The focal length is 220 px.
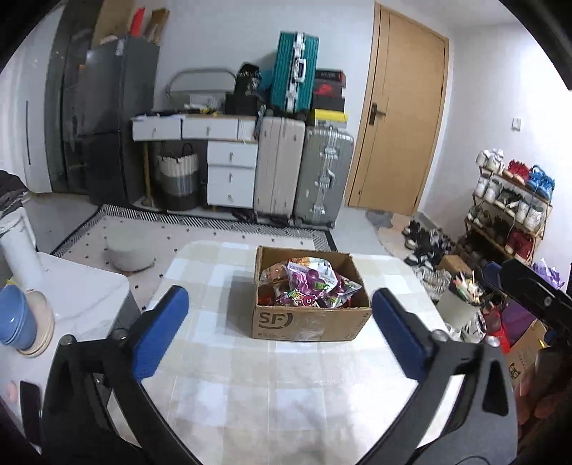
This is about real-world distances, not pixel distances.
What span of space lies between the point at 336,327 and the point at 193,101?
2224 mm

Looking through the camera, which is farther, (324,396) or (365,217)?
(365,217)

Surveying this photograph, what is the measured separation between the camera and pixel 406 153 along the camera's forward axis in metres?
2.231

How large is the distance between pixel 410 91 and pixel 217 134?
216.6 cm

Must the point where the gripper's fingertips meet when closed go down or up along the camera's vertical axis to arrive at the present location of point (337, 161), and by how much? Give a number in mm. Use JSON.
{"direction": "up", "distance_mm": 531}

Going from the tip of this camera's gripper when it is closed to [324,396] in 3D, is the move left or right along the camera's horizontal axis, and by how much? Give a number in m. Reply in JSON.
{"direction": "right", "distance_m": 0.083}

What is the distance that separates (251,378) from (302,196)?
1597 millimetres

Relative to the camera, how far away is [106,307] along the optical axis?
1.534 ft

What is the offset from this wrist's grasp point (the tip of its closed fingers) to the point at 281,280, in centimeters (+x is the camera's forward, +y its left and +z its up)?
(28.9, -0.4, -7.5)

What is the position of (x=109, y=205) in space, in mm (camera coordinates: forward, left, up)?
(1768, 1754, 192)

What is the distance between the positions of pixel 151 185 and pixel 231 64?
141.8 centimetres

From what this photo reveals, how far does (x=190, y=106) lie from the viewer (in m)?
1.680

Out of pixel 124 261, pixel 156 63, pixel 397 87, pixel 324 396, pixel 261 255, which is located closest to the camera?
pixel 324 396

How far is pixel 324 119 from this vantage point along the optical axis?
1.603 meters

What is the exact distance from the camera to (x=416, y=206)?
2.570m

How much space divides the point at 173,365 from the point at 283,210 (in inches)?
63.63

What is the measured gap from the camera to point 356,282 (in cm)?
43.1

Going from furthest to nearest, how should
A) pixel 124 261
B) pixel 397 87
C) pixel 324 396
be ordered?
pixel 397 87, pixel 124 261, pixel 324 396

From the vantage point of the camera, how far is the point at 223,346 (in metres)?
0.382

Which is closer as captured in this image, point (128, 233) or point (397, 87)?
point (128, 233)

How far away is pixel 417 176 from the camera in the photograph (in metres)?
2.377

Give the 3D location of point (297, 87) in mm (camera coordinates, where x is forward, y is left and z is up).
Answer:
(1474, -139, 1061)

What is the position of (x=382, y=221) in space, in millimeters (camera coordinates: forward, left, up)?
(2300, -1163, 32)

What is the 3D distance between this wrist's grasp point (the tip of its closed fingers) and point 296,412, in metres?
0.326

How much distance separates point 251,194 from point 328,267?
1.441m

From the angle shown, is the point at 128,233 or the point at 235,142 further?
the point at 235,142

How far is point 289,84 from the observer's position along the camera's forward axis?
4.778 feet
